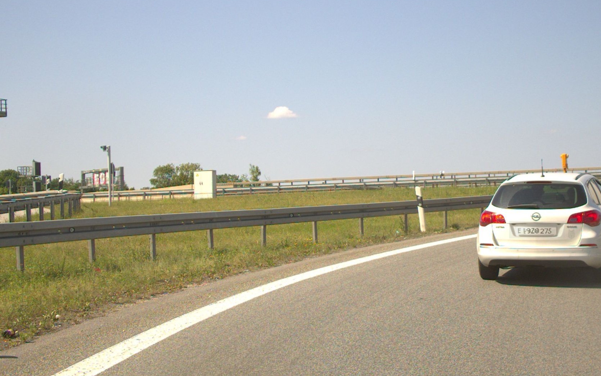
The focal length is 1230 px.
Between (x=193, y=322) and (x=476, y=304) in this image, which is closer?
(x=193, y=322)

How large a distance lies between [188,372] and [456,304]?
5.64 m

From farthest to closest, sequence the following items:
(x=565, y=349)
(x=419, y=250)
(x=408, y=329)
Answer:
(x=419, y=250), (x=408, y=329), (x=565, y=349)

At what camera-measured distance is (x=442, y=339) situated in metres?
11.5

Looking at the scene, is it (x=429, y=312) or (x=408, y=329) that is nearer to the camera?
(x=408, y=329)

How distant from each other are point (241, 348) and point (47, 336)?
1.81 m

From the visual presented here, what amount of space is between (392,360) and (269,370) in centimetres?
120

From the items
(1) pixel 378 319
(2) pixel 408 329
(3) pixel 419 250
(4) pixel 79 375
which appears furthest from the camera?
(3) pixel 419 250

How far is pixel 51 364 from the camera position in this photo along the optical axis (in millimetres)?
9786

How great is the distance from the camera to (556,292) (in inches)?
623

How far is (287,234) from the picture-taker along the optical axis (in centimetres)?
2873

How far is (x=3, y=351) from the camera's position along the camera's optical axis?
1041cm

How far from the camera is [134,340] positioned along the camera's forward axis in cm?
1113

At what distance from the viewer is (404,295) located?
15434 millimetres

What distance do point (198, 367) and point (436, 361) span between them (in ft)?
6.54

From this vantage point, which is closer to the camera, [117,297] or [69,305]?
[69,305]

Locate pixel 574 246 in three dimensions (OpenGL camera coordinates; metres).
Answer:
(3.44, -0.72, -15.47)

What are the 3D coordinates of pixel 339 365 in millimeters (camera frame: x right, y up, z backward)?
(319, -1426, -9960)

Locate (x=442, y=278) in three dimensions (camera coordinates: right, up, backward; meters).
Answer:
(2.03, -1.29, -17.60)

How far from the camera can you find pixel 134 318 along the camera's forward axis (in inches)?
503

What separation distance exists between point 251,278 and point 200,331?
17.9 feet

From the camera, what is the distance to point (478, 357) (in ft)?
34.8

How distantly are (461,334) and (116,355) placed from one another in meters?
3.51
